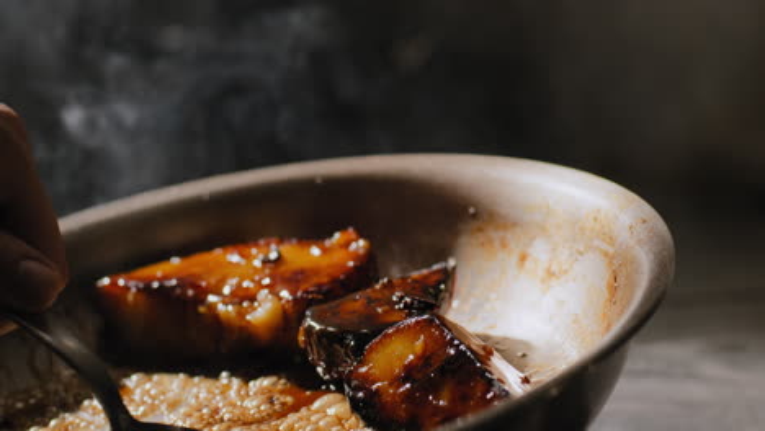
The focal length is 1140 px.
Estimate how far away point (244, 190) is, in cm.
45.3
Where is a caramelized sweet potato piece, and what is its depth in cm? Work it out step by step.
Pixel: (232, 294)
Edge pixels: (111, 320), (373, 265)
Apparent span = sqrt((373 - 111)^2 + (320 - 265)^2) = 268 px
Actual span ≈ 9.5 cm
Distance from the camera = focal length * actual span / apparent span = 1140 * 9.5 / 268 = 40.4 cm
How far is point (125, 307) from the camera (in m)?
0.409
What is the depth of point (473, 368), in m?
0.326
